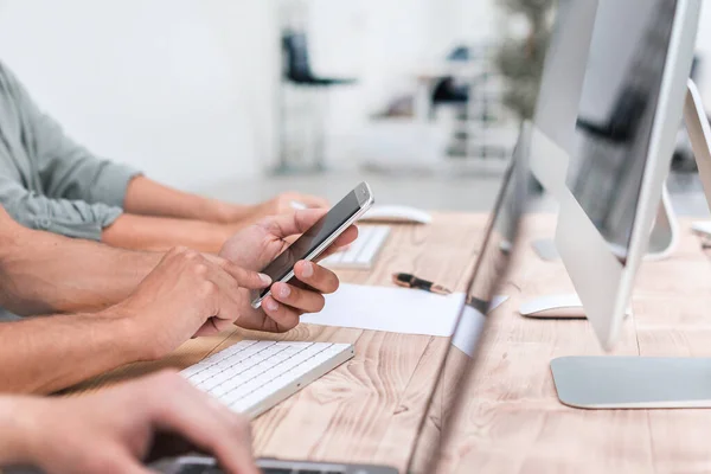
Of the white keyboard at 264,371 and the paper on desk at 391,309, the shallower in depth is the white keyboard.
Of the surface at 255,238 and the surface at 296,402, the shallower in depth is the surface at 296,402.
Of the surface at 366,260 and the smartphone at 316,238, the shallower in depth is the smartphone at 316,238.
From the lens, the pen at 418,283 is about 4.5 feet away.
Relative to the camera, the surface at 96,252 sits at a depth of 4.5 feet.
